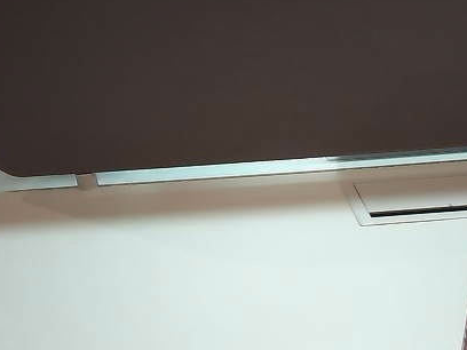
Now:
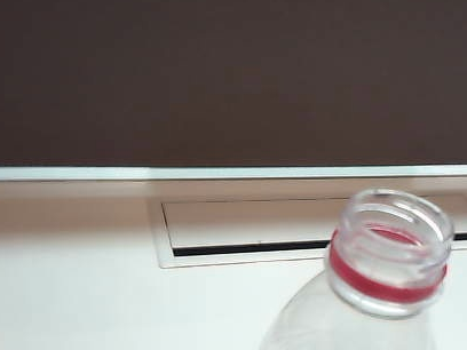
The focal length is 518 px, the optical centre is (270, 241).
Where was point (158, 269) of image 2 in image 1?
[359, 226]
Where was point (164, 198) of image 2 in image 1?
[354, 180]
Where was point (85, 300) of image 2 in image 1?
[302, 247]
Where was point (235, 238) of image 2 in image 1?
[425, 203]
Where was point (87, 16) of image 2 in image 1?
[291, 26]
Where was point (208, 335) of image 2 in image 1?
[414, 268]
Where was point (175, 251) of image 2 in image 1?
[371, 214]
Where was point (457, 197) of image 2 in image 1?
out of view
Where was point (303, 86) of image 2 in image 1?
out of view
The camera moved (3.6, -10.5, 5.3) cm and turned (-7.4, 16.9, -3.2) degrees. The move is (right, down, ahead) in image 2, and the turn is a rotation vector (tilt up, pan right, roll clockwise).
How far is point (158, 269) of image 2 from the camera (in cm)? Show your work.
In image 1: (359, 226)
Lens distortion: small
With the camera's turn undone = (359, 226) rotated by (7.4, -16.9, 3.2) degrees = (208, 159)
Disparity in y = 159 − 269 = -110 px
Pixels from centre = 159 − 241 = -82 px
Depth = (focal length × move down − pixels from centre × move ahead) / disparity = (518 × (-10.5) − (-82) × 5.3) / (-110) = (-5439 − (-434.6)) / (-110) = -5004.4 / (-110) = 45.5 cm
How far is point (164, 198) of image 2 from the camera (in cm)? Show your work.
In image 1: (354, 180)
Lens distortion: small
With the camera's turn undone = (354, 180) rotated by (7.4, -16.9, 3.2) degrees = (205, 111)
Disparity in y = 111 − 198 = -87 px
Pixels from centre = 111 − 241 = -130 px
Depth = (focal length × move down − pixels from centre × move ahead) / disparity = (518 × (-10.5) − (-130) × 5.3) / (-87) = (-5439 − (-689)) / (-87) = -4750 / (-87) = 54.6 cm
